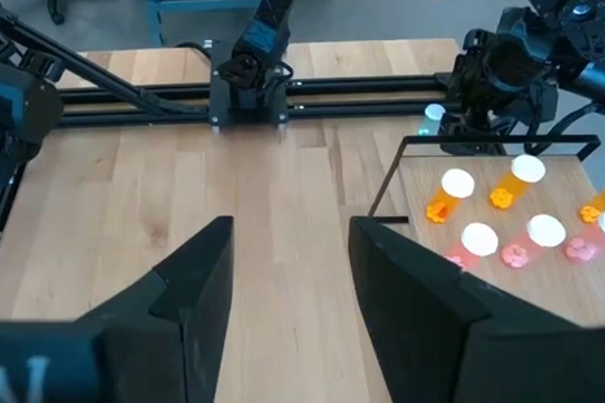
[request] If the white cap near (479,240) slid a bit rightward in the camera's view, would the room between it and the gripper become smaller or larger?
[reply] Larger.
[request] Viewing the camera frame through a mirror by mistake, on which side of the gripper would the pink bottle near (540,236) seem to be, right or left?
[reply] Left.
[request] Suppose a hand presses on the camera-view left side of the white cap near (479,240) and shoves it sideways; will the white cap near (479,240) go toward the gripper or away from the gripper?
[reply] Away from the gripper.
